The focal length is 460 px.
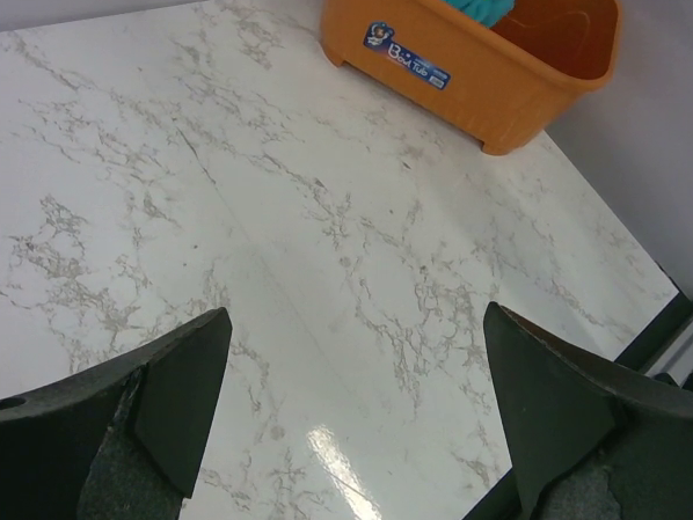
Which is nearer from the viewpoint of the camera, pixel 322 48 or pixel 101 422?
pixel 101 422

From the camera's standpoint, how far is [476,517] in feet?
1.430

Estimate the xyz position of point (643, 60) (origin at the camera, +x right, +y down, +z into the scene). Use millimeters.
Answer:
(416, -279, 617)

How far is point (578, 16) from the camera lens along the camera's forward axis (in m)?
0.659

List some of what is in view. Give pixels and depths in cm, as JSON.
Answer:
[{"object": "orange basket", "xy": [469, 70], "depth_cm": 54.6}]

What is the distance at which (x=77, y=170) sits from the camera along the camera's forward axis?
0.471m

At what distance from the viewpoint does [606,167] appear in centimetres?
71.2

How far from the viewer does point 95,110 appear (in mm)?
507

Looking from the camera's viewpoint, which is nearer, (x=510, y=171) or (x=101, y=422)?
(x=101, y=422)

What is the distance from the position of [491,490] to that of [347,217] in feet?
1.090

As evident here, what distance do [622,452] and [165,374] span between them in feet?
0.292

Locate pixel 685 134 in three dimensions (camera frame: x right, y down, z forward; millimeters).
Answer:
(474, -175, 615)

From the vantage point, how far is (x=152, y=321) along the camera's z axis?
1.409ft

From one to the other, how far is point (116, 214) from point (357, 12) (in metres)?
0.366

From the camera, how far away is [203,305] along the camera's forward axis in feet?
1.474

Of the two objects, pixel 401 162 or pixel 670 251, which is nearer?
pixel 401 162

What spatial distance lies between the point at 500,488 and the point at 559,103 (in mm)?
445

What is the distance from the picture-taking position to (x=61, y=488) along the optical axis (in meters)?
0.067
